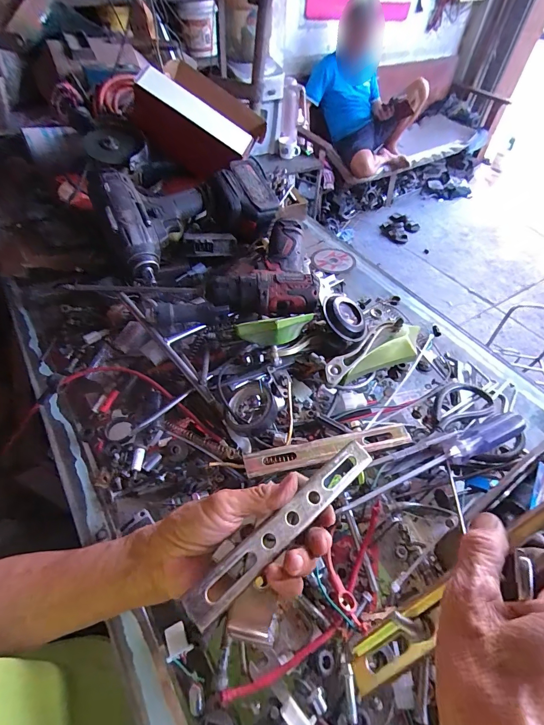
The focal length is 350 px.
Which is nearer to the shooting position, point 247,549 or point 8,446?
point 247,549

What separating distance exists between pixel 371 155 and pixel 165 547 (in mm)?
2846

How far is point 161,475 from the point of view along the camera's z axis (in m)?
0.36

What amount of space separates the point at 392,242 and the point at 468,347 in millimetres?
2287

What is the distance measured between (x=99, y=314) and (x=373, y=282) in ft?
1.40

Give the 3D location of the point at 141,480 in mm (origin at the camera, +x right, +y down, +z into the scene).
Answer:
(-132, 119, 355)

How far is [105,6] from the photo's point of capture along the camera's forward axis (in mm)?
1846

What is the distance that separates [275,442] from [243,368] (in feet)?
0.31

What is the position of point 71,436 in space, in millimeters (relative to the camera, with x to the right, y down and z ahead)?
(-225, 83, 395)

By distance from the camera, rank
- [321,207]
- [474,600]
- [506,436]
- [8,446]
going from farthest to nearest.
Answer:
[321,207], [8,446], [506,436], [474,600]

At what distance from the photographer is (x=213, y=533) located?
0.25m

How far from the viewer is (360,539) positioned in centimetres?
32.3

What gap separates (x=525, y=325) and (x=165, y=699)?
233.1 centimetres

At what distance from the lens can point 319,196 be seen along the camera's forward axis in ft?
7.76

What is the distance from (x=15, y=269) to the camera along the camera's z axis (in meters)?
0.56

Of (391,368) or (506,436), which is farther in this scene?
(391,368)

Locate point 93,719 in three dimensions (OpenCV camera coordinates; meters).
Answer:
(-0.158, 0.315, 0.311)

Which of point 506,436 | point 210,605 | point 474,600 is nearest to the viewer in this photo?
point 474,600

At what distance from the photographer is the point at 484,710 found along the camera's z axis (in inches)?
5.99

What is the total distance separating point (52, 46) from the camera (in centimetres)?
106.4

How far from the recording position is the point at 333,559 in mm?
324

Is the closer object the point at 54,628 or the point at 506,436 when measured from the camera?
the point at 54,628

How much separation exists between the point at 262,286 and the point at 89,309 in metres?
0.26
